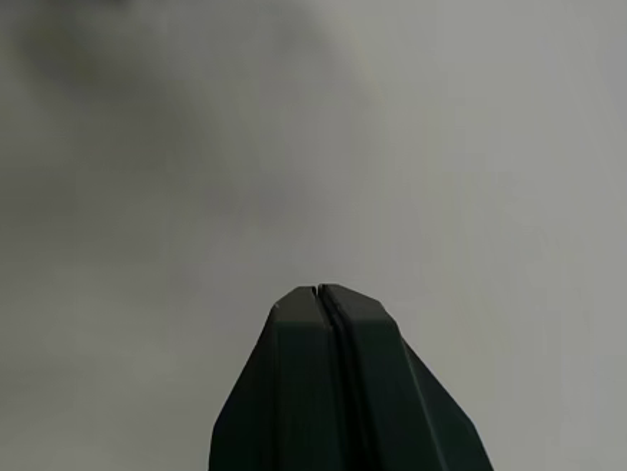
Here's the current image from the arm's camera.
Query: the camera and pixel <241, 385> less than 4 cm apart? (Y/N)
Result: N
Query: Depth of pixel <475, 460> from the viewer? Tell me briefly.
Result: The camera is 6.4 cm from pixel <475, 460>.
Query: So how far away from us is pixel <274, 378> in this picture? Tell me briefly.
Result: About 6.7 cm.
Query: Is pixel <431, 423> nearer the camera than pixel <318, 305>, or is it the reverse? Tell me briefly.
Result: Going with pixel <431, 423>.
Query: What is the distance between the camera and pixel <248, 374>? Tell me briefly.
Result: I'd say 7.0 cm.
Query: How far off is pixel <281, 319> from whoever took this picture? Tell me briefly.
Result: 7.5 cm from the camera.
